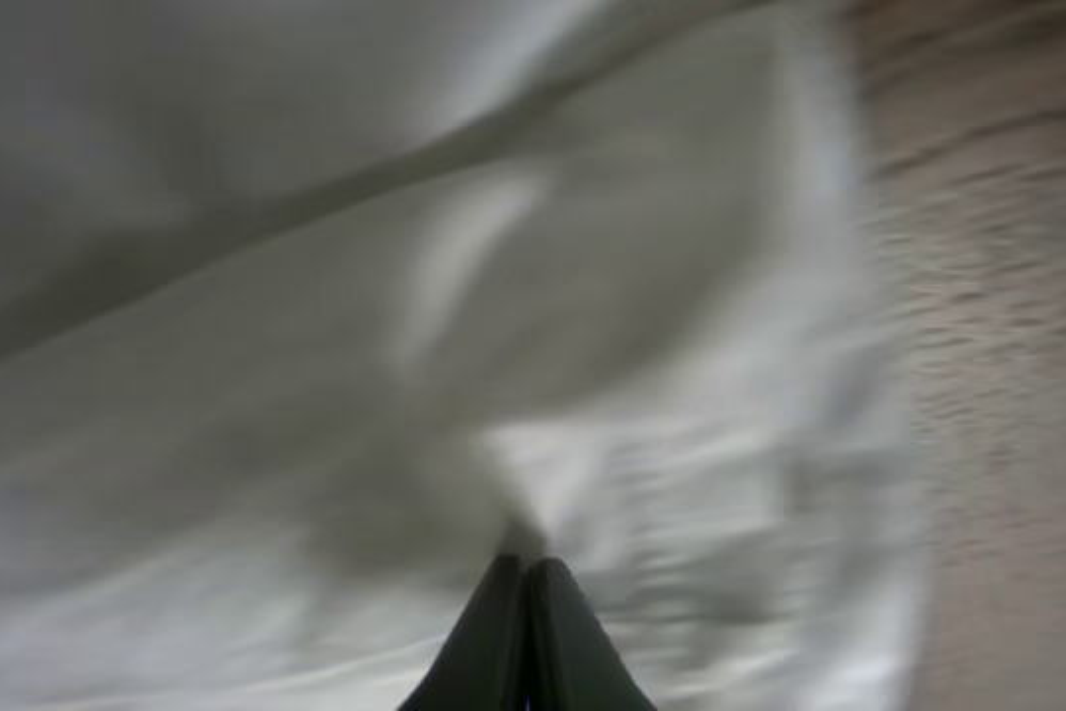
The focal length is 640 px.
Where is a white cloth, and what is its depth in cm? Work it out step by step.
Position in the image: (555, 346)
Edges: (10, 355), (885, 355)
Size in the image = 885 - 10 = 875 px
Physical size ≈ 12.1 cm
Distance from the camera = focal length * physical size / size in the image = 640 * 12.1 / 875 = 8.9 cm
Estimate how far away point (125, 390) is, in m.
0.09
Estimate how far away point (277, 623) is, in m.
0.11
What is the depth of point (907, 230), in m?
0.08
